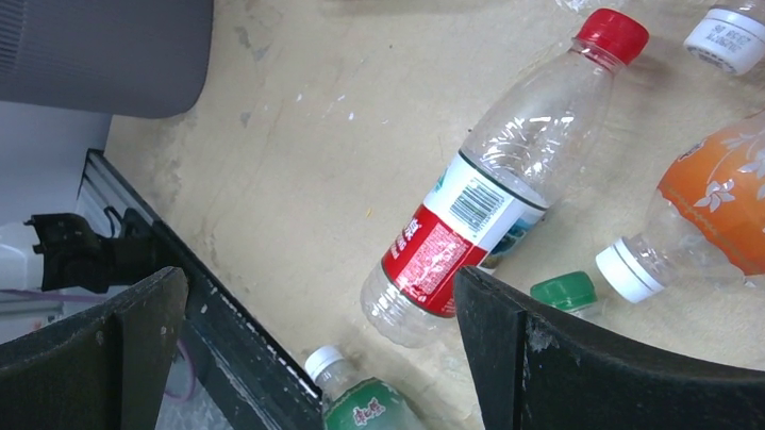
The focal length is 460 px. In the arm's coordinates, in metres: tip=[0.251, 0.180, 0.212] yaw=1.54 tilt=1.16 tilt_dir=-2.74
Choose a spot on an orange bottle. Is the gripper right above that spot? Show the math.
Orange bottle: pixel (701, 241)
Going straight down, the gripper lands at: (538, 267)
Offset right in the image ~ 0.087 m
Offset up in the image ~ 0.012 m
Image right, in the arm's axes = (cos(yaw), sin(yaw)) = (cos(1.54), sin(1.54)) = (0.031, 1.000)
Image up, in the arm's axes = (-sin(yaw), cos(yaw)) = (-1.000, 0.031)
Move = offset right * image right + offset up * image up = 0.087 * (0.031, 1.000) + 0.012 * (-1.000, 0.031) = (-0.009, 0.087) m
New position = tip + move = (0.251, 0.180) + (-0.009, 0.087) = (0.242, 0.267) m
Distance to move = sqrt((-0.009)**2 + 0.087**2) = 0.087 m
Lined up (within 0.02 m)? 0.087 >= 0.02, so no
